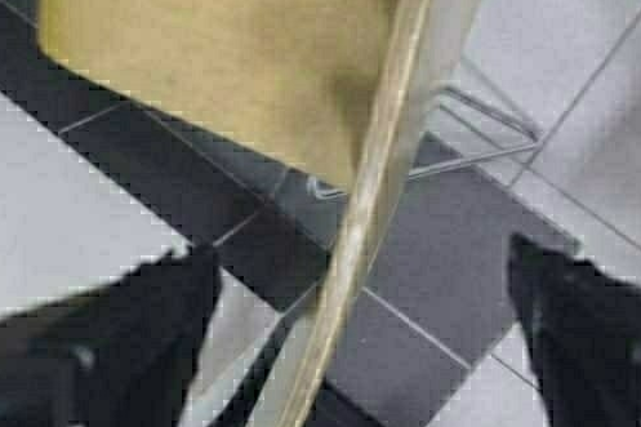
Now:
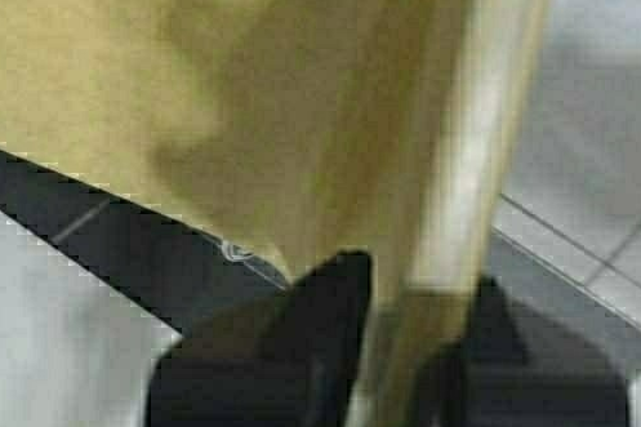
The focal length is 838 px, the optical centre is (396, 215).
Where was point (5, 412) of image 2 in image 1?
[47, 274]
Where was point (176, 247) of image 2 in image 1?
[204, 169]
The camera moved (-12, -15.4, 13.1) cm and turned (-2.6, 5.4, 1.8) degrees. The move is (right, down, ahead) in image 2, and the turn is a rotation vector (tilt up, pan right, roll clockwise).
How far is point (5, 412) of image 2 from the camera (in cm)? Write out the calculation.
Same point in image 1: (47, 274)
Lens distortion: small
With the camera's turn undone = (47, 274) rotated by (2.6, -5.4, -1.8) degrees = (-47, 250)
Disparity in y = 250 - 412 = -162 px
Pixels from centre = 250 - 215 = 35 px
Depth = (focal length * move down - pixels from centre * move ahead) / disparity = (838 * (-15.4) - 35 * 13.1) / (-162) = (-12905.2 - 458.5) / (-162) = -13363.7 / (-162) = 82.5 cm
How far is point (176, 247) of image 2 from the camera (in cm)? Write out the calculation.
Same point in image 1: (204, 169)
Lens distortion: small
With the camera's turn undone = (204, 169) rotated by (2.6, -5.4, -1.8) degrees = (116, 136)
Disparity in y = 136 - 247 = -111 px
Pixels from centre = 136 - 215 = -79 px
Depth = (focal length * move down - pixels from centre * move ahead) / disparity = (838 * (-15.4) - (-79) * 13.1) / (-111) = (-12905.2 - (-1034.9)) / (-111) = -11870.3 / (-111) = 106.9 cm
